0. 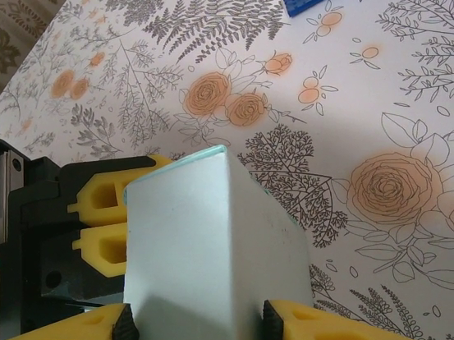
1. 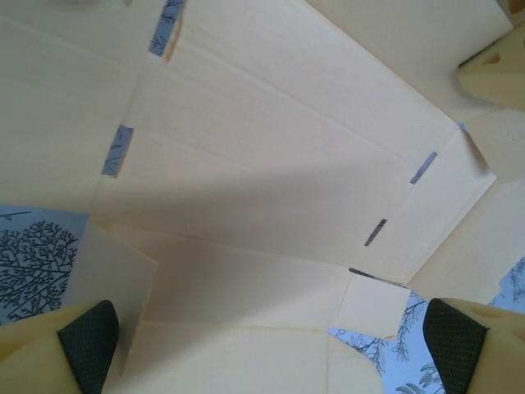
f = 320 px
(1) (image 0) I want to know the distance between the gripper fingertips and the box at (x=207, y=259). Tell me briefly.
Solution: My estimate: 19mm.
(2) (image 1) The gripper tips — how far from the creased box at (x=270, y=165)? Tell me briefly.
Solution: I estimate 70mm.
